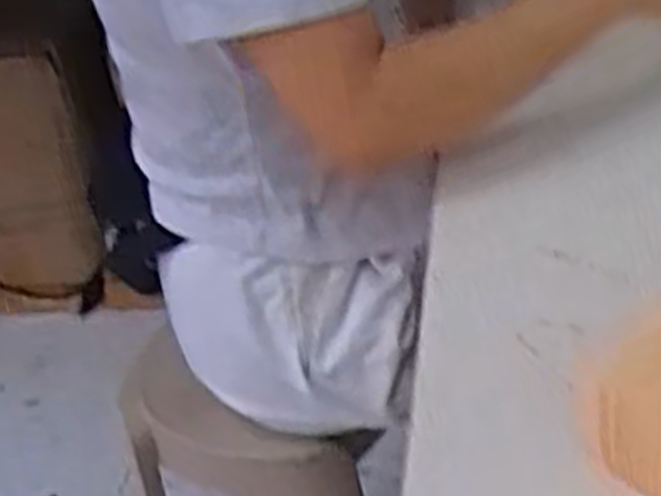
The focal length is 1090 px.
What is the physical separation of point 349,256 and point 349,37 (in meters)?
0.24

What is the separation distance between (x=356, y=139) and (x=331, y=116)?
33 millimetres

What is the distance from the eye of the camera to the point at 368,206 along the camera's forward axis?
86.3 cm

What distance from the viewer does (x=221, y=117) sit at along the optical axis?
0.82m

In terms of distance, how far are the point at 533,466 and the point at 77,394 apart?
1.30 m

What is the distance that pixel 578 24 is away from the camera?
730 millimetres

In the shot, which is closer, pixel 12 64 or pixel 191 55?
pixel 191 55

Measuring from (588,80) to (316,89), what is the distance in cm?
19.6

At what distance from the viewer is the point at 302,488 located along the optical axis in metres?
0.95

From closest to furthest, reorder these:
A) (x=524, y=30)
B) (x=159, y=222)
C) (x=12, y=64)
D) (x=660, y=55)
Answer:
(x=524, y=30) → (x=660, y=55) → (x=159, y=222) → (x=12, y=64)

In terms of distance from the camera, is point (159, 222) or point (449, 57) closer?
point (449, 57)

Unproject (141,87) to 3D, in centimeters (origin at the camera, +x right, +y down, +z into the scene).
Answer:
(-14.4, -12.4, 87.7)

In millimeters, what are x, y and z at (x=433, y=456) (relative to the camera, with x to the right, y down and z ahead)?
(52, 105, 541)

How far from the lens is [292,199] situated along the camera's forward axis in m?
0.88

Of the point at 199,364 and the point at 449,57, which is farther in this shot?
the point at 199,364

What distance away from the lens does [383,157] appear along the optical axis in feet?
2.71

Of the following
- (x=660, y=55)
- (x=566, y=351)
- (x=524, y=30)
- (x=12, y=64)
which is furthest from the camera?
(x=12, y=64)

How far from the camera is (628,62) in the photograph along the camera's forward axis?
2.561 feet

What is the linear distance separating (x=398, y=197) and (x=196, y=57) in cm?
19.1

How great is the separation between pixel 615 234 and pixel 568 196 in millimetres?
38

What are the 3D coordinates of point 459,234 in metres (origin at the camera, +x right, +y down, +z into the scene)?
(0.081, -0.008, 0.675)

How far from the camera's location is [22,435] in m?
1.71

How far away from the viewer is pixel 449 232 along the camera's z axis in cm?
67.6
